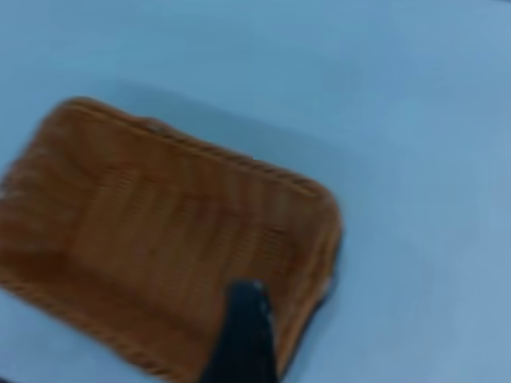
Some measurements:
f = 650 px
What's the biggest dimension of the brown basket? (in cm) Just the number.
31.5
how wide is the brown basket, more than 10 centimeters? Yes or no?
yes
